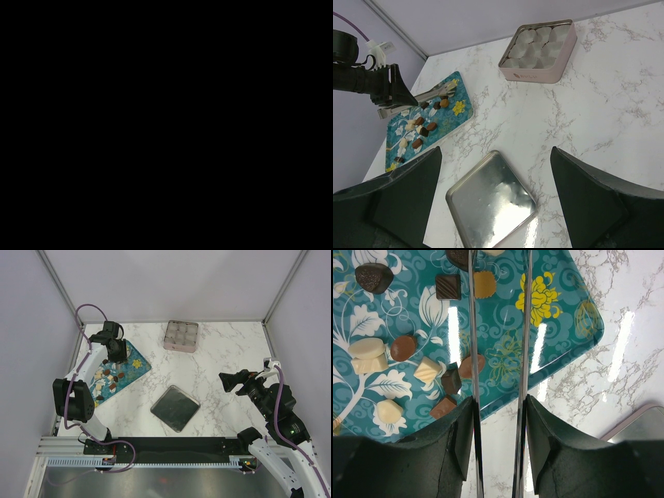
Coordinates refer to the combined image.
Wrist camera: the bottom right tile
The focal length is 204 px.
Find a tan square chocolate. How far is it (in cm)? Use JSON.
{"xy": [485, 284], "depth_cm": 21.3}
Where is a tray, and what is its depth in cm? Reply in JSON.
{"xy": [560, 312], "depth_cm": 24.6}
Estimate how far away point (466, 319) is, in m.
0.243
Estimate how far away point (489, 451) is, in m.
0.330
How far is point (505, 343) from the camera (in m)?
0.257
